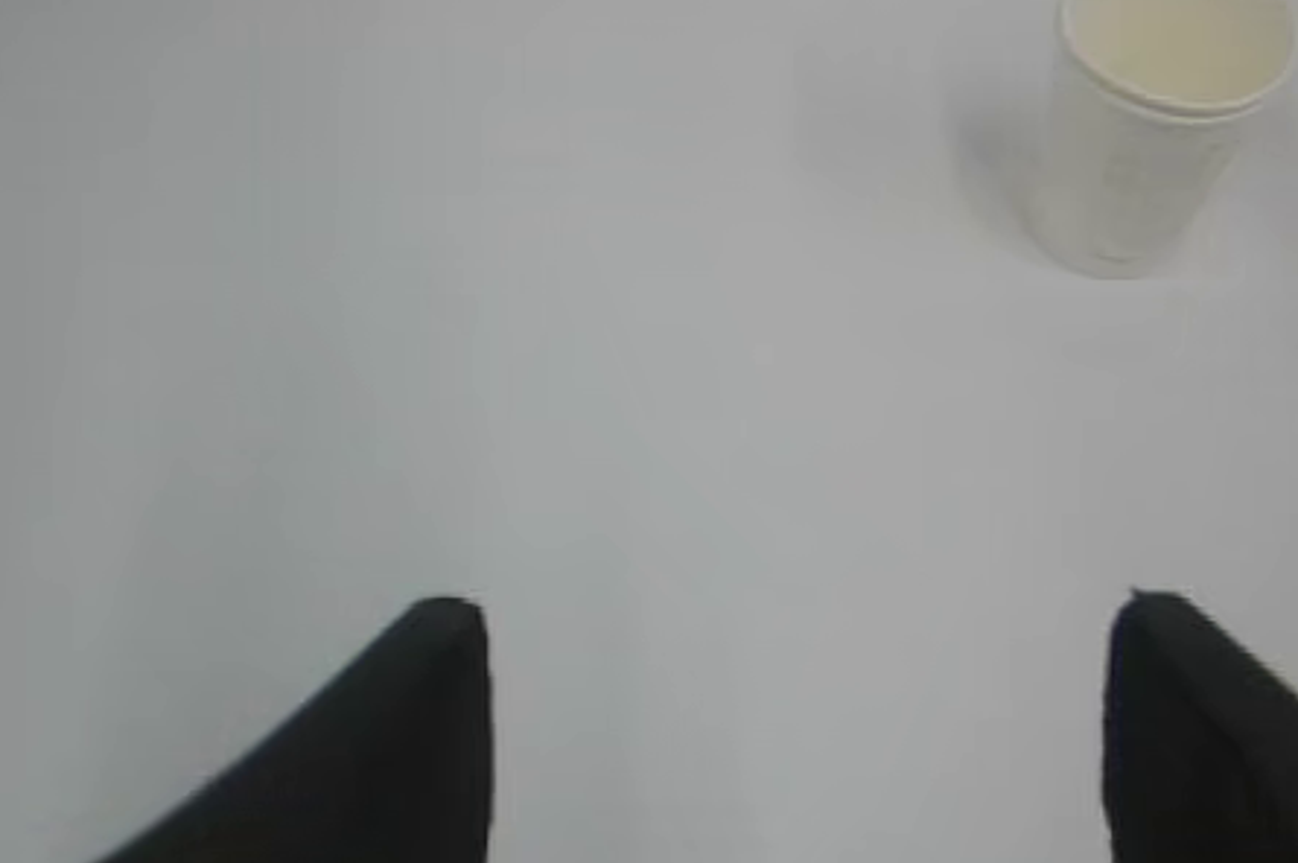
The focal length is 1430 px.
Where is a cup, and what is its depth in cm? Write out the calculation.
Pixel: (1176, 39)
Edges: (1059, 55), (1226, 162)
Span in pixels = √((1226 − 1059)² + (162 − 55)²) = 198 px
True span ≈ 6.0 cm
Depth = focal length × true span ÷ span in pixels = 1430 × 6.0 ÷ 198 = 43.3 cm
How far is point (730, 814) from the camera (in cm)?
35.9
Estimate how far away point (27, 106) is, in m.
0.488
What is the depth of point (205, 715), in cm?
36.5
